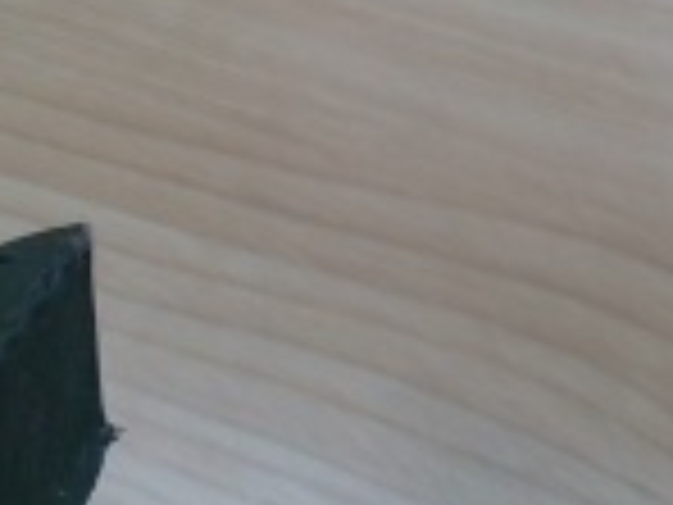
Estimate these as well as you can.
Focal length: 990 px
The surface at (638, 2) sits 23.1 centimeters from the camera.
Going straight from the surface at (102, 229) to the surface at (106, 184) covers 1.2 centimeters.
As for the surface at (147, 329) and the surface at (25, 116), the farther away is the surface at (25, 116).
